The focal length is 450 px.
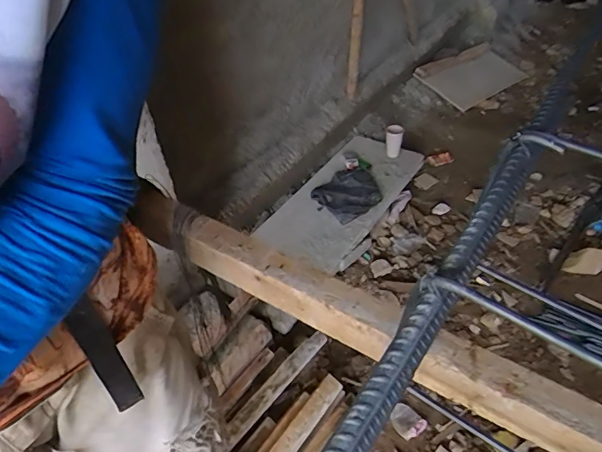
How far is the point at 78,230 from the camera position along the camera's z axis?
0.260m

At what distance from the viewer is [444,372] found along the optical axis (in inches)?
16.28

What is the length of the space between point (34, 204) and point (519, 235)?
5.951 ft

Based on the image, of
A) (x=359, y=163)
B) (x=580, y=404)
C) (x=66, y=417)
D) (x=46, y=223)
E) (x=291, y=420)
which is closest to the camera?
(x=46, y=223)

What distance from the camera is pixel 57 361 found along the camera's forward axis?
36.0 centimetres

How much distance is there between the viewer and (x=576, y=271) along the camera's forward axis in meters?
1.634

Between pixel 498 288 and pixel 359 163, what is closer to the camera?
pixel 498 288

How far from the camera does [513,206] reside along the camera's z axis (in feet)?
6.059

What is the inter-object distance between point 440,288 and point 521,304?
141.2cm

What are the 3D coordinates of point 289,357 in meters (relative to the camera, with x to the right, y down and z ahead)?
(-0.031, 0.374, 1.292)

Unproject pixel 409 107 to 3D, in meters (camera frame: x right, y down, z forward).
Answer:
(0.615, -0.676, 2.581)

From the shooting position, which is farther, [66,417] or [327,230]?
[327,230]

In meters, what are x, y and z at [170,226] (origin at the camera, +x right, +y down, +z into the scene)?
(-0.149, 0.000, 0.516)

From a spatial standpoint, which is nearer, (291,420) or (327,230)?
(291,420)

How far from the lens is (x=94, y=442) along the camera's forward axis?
19.43 inches

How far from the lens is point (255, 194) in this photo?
176.6 cm

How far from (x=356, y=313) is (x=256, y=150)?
4.893 feet

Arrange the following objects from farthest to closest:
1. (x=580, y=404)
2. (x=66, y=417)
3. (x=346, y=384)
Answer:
(x=346, y=384)
(x=66, y=417)
(x=580, y=404)

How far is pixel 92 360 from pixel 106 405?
0.107 m

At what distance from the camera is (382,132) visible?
7.210ft

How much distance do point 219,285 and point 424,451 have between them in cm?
73.8

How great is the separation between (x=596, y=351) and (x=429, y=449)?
641 millimetres

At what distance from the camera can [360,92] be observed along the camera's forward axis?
7.720 ft
